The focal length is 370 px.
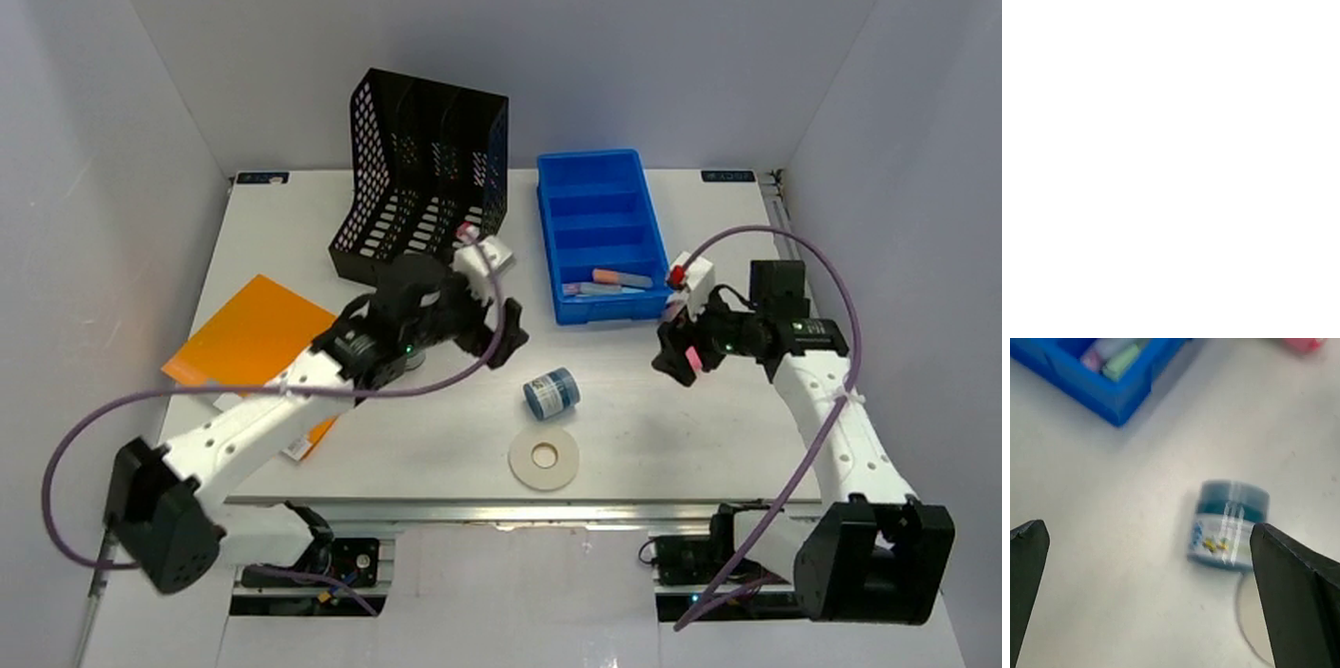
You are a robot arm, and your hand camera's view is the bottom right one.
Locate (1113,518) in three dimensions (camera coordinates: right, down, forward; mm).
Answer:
(-60, 16, 365)

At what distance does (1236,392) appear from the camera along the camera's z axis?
0.406m

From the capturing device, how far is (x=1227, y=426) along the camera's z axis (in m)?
0.396

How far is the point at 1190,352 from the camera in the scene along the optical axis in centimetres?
41.2

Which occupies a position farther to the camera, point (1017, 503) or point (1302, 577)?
point (1017, 503)

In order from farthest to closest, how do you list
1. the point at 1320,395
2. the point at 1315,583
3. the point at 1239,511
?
the point at 1320,395 → the point at 1239,511 → the point at 1315,583

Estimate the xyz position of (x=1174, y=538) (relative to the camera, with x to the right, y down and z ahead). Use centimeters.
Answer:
(-0.1, 3.4, 36.6)

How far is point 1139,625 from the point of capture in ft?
1.135

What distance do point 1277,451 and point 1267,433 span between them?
2.2 centimetres

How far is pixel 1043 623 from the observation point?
0.339 meters

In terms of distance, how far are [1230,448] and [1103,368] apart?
0.155 metres

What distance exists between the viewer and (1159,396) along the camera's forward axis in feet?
1.305

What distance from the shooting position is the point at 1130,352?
1.245 feet

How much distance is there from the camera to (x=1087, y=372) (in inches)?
12.04

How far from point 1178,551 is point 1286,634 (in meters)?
0.254

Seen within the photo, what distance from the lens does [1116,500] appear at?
14.55 inches

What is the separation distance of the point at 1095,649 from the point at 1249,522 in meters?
0.179

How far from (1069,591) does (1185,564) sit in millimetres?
112

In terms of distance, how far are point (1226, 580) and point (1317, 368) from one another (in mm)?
258

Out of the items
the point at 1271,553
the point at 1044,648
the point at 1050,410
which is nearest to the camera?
the point at 1271,553

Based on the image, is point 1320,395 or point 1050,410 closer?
point 1050,410

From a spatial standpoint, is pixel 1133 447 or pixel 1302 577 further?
pixel 1133 447

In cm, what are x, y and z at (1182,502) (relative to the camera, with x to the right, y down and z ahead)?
(0.7, -0.1, 37.4)
